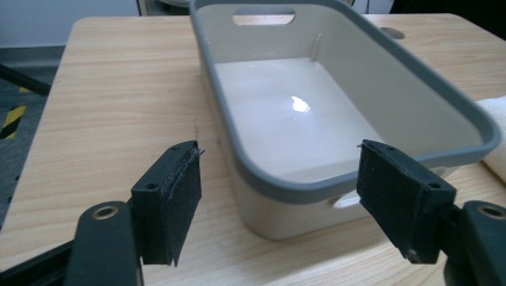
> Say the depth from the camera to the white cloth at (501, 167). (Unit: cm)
25.8
